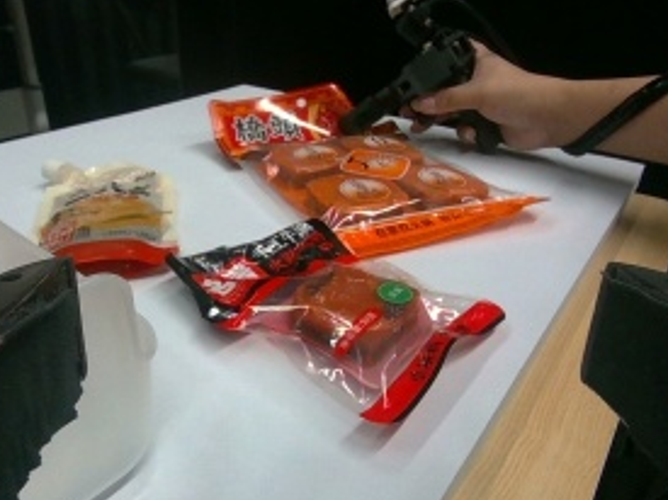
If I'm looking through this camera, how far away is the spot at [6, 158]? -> about 44.9 cm
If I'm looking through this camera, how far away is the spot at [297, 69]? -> about 144.4 cm
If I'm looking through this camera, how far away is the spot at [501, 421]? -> about 24.8 cm
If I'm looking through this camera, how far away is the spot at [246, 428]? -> about 20.7 cm
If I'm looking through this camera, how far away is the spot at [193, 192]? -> about 41.0 cm
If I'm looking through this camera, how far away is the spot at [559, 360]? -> about 29.4 cm
